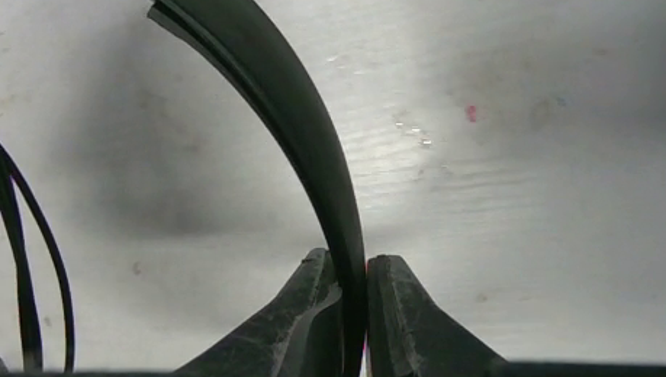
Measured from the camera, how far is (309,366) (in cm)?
8.3

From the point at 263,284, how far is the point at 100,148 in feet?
0.262

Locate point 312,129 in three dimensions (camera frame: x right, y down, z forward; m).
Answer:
(-0.003, -0.010, 0.109)

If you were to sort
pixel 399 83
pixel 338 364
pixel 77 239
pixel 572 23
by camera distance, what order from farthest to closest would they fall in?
pixel 77 239
pixel 399 83
pixel 572 23
pixel 338 364

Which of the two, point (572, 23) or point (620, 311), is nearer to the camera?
point (572, 23)

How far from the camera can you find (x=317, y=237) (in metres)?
0.228

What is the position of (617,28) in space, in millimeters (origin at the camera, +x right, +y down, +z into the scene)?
(79, -45, 171)

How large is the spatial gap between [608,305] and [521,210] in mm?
44

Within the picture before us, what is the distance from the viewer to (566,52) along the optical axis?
17.7 cm

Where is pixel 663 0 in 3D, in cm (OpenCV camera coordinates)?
(9.0, -5.1, 16.4)

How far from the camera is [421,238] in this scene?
216mm

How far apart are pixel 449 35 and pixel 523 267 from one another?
3.20 inches

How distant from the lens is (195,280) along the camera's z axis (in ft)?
0.830

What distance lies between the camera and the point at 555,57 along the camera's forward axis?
179 mm

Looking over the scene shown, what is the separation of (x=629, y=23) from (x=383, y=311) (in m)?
0.119

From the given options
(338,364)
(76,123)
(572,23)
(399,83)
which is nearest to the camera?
(338,364)

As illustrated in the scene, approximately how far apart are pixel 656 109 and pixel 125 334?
0.741ft

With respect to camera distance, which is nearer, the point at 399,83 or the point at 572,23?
the point at 572,23

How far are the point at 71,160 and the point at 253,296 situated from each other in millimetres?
87

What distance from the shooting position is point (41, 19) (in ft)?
0.740

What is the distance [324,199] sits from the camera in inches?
4.33

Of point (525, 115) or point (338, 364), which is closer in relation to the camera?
point (338, 364)

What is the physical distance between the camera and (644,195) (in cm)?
18.7
